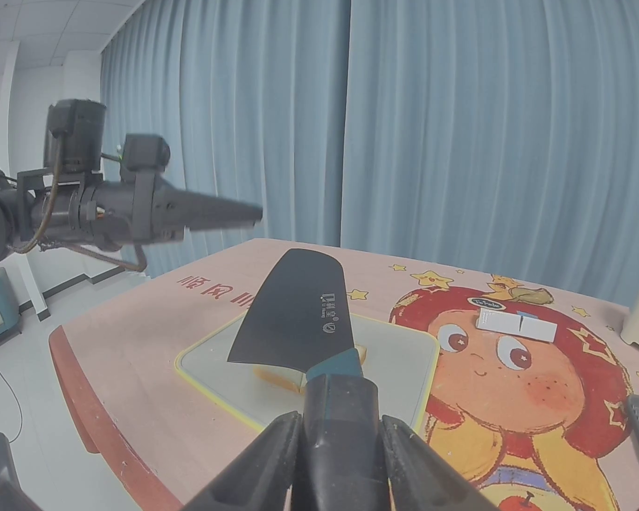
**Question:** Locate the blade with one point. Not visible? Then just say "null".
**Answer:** (296, 309)

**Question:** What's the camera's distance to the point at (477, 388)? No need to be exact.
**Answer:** 0.18m.

